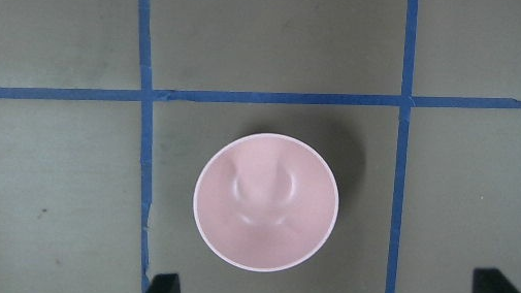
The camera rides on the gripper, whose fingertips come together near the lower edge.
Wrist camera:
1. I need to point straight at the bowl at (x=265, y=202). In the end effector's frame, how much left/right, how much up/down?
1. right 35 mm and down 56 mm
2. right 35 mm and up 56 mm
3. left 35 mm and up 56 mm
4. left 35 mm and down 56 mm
4
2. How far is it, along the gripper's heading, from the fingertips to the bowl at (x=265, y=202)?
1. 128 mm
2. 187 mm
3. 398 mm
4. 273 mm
4
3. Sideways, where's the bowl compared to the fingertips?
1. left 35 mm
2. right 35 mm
1
